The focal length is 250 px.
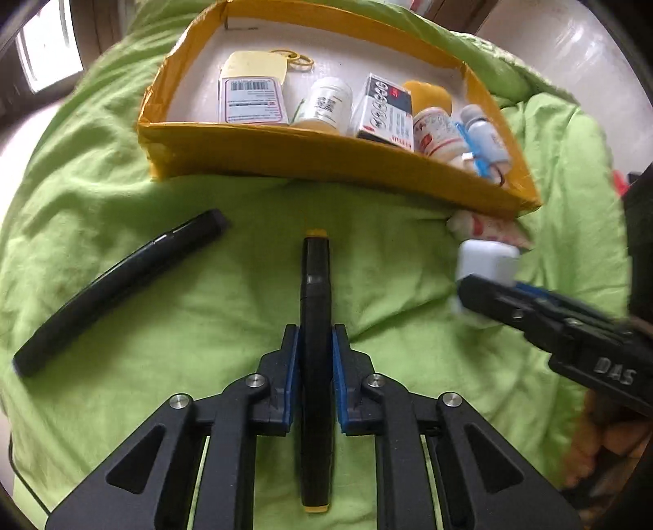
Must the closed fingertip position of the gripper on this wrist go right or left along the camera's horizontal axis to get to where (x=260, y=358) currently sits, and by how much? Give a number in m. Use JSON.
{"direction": "left", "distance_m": 0.023}

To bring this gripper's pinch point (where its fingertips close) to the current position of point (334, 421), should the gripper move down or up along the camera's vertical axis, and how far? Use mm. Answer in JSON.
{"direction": "down", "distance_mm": 33}

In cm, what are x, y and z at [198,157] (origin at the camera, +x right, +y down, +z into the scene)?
(-4.9, -4.7, 9.1)

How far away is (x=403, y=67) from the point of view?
0.643ft

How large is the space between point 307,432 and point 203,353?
54mm

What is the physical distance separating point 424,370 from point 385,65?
10.70 inches

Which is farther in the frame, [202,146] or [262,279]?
[262,279]

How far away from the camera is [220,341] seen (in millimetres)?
98

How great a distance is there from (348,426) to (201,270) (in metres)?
0.087

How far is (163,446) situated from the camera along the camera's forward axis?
0.146ft

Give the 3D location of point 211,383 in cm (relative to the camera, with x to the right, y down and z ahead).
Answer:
(-4.2, 4.7, 9.0)

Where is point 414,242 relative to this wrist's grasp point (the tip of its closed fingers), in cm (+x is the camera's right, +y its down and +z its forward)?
(5.7, -4.9, 0.5)

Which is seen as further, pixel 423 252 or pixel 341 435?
pixel 423 252

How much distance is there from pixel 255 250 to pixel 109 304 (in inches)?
2.88

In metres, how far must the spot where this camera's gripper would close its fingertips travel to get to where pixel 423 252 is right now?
0.077

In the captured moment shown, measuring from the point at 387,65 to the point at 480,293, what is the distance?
0.791 feet

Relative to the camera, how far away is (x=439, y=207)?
142 millimetres

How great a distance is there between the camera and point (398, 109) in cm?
11.9

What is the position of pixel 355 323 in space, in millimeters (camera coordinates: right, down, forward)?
(19, 26, 114)

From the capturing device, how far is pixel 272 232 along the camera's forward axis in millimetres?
120

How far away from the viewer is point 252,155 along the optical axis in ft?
0.312

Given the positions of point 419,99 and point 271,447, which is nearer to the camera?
point 271,447

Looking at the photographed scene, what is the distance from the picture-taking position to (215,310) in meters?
0.102

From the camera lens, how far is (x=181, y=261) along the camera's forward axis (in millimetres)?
102

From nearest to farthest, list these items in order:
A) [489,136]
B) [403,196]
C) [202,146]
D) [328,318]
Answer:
[202,146]
[328,318]
[403,196]
[489,136]

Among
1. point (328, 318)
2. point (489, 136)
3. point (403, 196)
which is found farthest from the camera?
point (489, 136)

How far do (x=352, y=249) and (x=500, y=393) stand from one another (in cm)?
13.5
